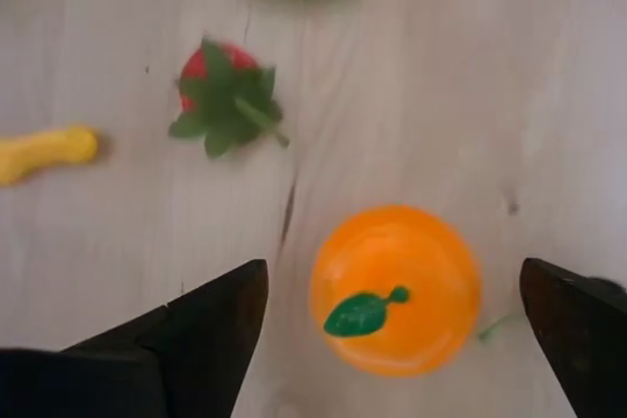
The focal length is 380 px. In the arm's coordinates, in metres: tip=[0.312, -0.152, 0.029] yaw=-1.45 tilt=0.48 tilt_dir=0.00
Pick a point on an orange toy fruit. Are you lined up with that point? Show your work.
Orange toy fruit: pixel (395, 278)
Going straight down, the gripper lands at: (385, 278)
Offset right in the picture ≈ 0.001 m
Offset up in the picture ≈ 0.000 m
Picture right, in the arm's axes = (cos(yaw), sin(yaw)) = (cos(-1.45), sin(-1.45)) = (0.121, -0.993)
Picture up, in the arm's axes = (-sin(yaw), cos(yaw)) = (0.993, 0.121)
Move = offset right × picture right + offset up × picture up = 0.001 × (0.121, -0.993) + 0.000 × (0.993, 0.121) = (0.000, -0.001) m
Target = tip + move = (0.312, -0.152) + (0.000, -0.001) = (0.312, -0.153) m
Length of the move = √(0.000² + (-0.001)²) = 0.001 m
Lined up (within 0.02 m)? 0.001 < 0.02, so yes
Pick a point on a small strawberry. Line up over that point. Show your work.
Small strawberry: pixel (232, 114)
Going straight down, the gripper lands at: (385, 278)
Offset right in the picture ≈ -0.048 m
Offset up in the picture ≈ 0.053 m
Picture right, in the arm's axes = (cos(yaw), sin(yaw)) = (cos(-1.45), sin(-1.45)) = (0.121, -0.993)
Picture up, in the arm's axes = (-sin(yaw), cos(yaw)) = (0.993, 0.121)
Move = offset right × picture right + offset up × picture up = -0.048 × (0.121, -0.993) + 0.053 × (0.993, 0.121) = (0.047, 0.054) m
Target = tip + move = (0.312, -0.152) + (0.047, 0.054) = (0.359, -0.098) m
Length of the move = √(0.047² + 0.054²) = 0.072 m
Lined up before moving (within 0.02 m)? 0.072 ≥ 0.02, so no
